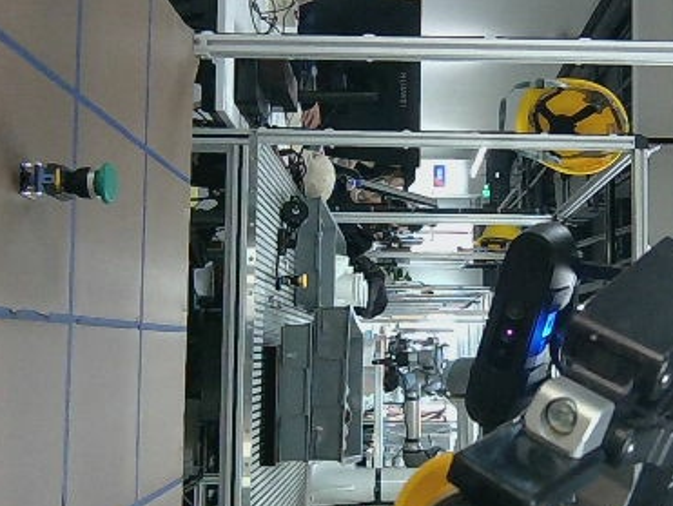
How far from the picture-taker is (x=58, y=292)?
889mm

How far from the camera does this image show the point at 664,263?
0.749 feet

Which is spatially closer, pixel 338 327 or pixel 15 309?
pixel 15 309

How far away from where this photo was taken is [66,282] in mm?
911

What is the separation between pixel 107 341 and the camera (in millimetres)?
1030

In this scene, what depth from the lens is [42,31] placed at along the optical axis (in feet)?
2.816

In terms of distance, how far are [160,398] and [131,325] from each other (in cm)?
17.3

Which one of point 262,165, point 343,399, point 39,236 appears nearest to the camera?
point 39,236

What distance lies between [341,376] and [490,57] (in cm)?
103.8

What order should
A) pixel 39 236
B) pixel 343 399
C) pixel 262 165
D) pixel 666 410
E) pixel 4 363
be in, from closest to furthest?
pixel 666 410
pixel 4 363
pixel 39 236
pixel 262 165
pixel 343 399

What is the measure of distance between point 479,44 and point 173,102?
0.499 metres

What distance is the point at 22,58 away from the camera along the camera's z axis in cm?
81.9

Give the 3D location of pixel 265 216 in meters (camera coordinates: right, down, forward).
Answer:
(-0.170, -0.087, 2.091)

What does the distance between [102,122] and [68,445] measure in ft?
1.209

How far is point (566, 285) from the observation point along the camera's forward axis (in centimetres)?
32.1

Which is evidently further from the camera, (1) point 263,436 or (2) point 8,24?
(1) point 263,436

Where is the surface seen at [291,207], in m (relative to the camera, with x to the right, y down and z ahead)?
(-0.123, -0.124, 2.363)

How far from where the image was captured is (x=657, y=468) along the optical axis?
23.2cm

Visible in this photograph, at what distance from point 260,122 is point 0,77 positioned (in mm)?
1367

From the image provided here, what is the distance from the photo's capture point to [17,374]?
0.796 metres

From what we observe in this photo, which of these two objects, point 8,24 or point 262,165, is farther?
point 262,165

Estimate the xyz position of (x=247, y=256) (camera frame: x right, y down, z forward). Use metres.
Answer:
(-0.201, 0.010, 1.964)

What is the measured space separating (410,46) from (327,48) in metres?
0.135
